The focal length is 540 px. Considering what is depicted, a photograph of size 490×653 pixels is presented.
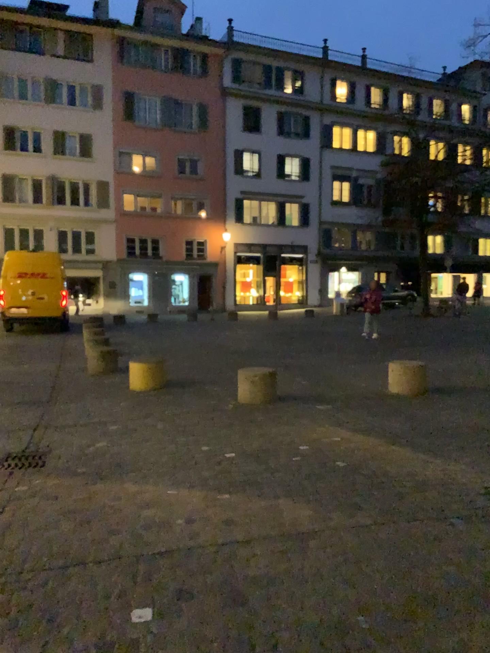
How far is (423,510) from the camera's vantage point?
3398 mm

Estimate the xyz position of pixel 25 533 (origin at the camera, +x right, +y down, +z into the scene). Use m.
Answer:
(-1.26, 1.23, 3.14)

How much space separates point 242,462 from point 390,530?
1505mm

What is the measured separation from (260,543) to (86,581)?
91 centimetres

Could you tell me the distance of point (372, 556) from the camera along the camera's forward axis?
2775mm

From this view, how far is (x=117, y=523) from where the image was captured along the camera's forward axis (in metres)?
3.24

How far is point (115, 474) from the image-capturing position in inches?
162

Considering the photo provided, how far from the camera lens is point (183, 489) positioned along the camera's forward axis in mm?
3762

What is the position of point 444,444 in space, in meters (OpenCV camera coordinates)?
(1.80, 1.12, 4.89)

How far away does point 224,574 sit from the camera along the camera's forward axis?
261 cm

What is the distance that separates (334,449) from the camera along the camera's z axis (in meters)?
4.65

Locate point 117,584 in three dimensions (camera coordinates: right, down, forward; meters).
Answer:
(-0.59, 1.24, 2.54)

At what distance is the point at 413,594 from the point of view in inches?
95.5

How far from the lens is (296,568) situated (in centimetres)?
265
